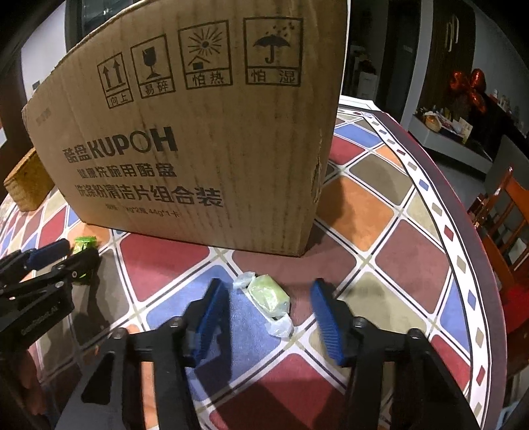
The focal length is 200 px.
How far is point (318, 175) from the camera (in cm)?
7.9
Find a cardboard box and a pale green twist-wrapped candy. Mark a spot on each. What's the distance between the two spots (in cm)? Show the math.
Cardboard box: at (186, 121), depth ≈ 6.5 cm
Pale green twist-wrapped candy: at (263, 288), depth ≈ 11.5 cm
Offset across the image ≈ 8.1 cm
Depth offset = 11.5 - 6.5 = 5.0 cm
Total distance = √(offset across the image² + depth offset²) = √(8.1² + 5.0²) = 9.5 cm
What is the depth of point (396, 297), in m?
0.116
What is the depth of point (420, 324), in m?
0.102
